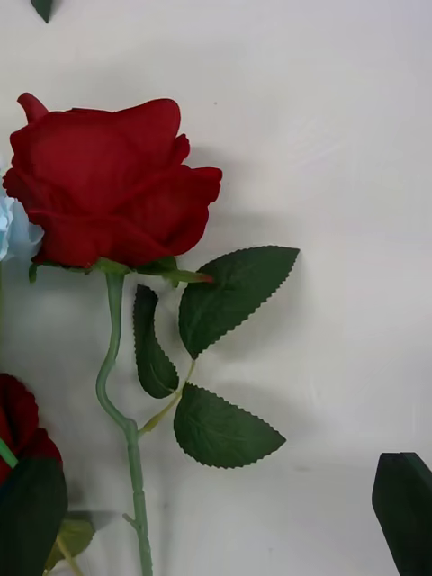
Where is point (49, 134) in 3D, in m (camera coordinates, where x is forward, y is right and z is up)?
(0.113, -0.052, 0.050)

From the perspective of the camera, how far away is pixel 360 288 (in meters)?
0.169

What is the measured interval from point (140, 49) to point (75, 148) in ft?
0.284

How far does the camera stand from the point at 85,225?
4.53 inches

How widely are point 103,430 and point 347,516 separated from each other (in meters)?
0.143

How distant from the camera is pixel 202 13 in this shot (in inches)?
6.26

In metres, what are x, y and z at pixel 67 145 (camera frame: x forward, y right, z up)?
(0.113, -0.046, 0.046)

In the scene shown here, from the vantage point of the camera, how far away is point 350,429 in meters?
0.181

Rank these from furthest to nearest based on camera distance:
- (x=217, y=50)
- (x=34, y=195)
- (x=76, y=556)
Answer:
(x=76, y=556) > (x=217, y=50) > (x=34, y=195)

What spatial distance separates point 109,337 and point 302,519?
0.147m

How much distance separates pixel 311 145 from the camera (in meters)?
0.162

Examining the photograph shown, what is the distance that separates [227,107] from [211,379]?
13.5 cm

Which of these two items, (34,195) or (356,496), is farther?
(356,496)

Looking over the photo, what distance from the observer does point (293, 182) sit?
0.543ft

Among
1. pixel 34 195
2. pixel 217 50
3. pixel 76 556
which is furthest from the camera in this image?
pixel 76 556

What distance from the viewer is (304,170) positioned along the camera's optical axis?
16.4 centimetres

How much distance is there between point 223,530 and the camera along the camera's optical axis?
0.666 ft

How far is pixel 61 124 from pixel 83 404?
15.2 cm

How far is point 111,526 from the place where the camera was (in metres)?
0.214

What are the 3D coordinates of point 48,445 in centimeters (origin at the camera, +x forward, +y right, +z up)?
(19.5, -9.1, -8.7)

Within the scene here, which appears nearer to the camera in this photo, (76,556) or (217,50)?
(217,50)

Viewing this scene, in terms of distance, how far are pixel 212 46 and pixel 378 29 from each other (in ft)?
0.235
